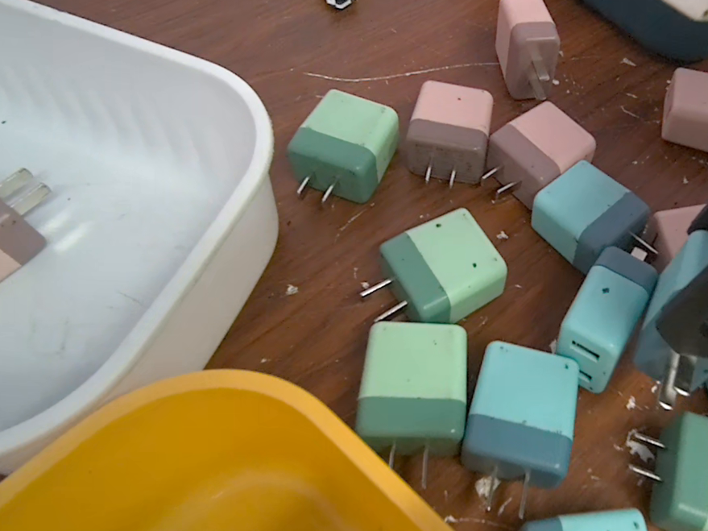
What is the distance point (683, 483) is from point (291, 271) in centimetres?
19.2

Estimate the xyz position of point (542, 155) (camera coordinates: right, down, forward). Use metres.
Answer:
(0.096, -0.052, 0.263)

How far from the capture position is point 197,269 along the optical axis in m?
0.20

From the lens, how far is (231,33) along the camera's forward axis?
1.217ft

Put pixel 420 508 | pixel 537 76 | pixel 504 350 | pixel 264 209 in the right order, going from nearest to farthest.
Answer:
pixel 420 508
pixel 504 350
pixel 264 209
pixel 537 76

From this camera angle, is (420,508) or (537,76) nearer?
(420,508)

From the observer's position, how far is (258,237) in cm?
24.7

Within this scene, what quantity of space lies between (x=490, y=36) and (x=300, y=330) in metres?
0.22

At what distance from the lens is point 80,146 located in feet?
1.08

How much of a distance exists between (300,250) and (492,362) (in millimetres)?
113

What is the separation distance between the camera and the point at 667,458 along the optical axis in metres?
0.19

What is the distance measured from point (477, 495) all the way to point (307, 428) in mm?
82

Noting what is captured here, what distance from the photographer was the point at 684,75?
0.28 m

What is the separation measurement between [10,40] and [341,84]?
15.0cm

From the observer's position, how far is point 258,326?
0.27 metres

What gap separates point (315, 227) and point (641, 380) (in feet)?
0.57

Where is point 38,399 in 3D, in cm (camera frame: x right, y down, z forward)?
(-11.7, 4.9, 26.1)

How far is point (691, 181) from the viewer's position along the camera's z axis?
27.4 cm

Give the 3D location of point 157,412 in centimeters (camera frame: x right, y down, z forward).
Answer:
(-5.5, 4.1, 18.8)

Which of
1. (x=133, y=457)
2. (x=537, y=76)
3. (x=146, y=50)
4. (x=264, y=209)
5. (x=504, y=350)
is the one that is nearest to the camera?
(x=133, y=457)

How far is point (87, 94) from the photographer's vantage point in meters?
0.31

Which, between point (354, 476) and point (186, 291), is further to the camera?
point (186, 291)

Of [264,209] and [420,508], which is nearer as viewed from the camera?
[420,508]
